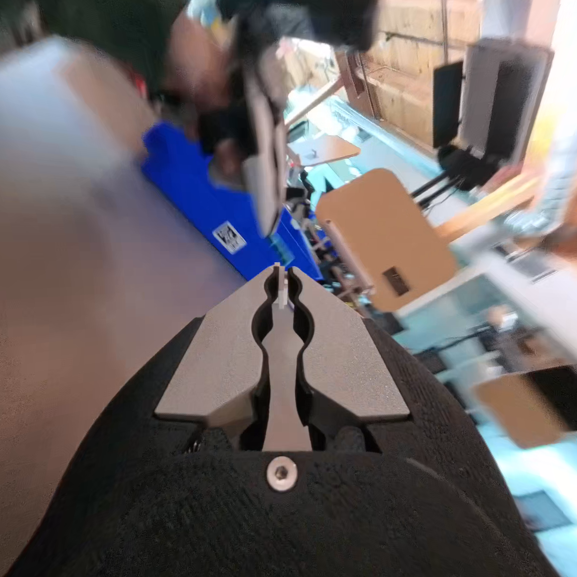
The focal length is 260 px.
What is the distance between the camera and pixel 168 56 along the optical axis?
0.20 metres

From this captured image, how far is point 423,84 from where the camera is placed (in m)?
4.29

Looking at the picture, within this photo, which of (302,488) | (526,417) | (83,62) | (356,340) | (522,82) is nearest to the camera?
(302,488)

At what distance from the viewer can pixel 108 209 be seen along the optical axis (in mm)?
226

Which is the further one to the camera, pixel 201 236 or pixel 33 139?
pixel 201 236

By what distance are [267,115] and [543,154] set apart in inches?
136.11

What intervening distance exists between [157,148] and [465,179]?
2.807 feet

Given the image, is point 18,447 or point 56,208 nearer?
point 18,447

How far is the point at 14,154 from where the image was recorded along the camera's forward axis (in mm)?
173

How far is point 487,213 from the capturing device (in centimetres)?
277.7

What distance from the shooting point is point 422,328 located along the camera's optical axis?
393.0 cm

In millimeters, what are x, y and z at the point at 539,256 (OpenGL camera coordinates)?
(3237, 407, -3468)

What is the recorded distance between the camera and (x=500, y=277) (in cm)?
360.9

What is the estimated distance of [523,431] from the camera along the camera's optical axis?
1.28 metres

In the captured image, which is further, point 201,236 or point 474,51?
point 474,51

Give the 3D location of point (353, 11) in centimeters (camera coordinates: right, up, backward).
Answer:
(4.2, 18.5, -17.9)

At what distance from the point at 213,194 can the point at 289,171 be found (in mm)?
788

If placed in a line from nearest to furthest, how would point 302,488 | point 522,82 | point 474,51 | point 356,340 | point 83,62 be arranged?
point 302,488
point 356,340
point 83,62
point 522,82
point 474,51

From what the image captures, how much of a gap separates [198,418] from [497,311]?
4.92 meters

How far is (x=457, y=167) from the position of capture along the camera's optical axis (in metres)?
0.83

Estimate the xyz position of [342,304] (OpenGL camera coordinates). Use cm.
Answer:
(2.1, -0.7, -10.4)

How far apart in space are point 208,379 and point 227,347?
0.01 meters

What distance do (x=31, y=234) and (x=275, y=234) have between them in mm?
167
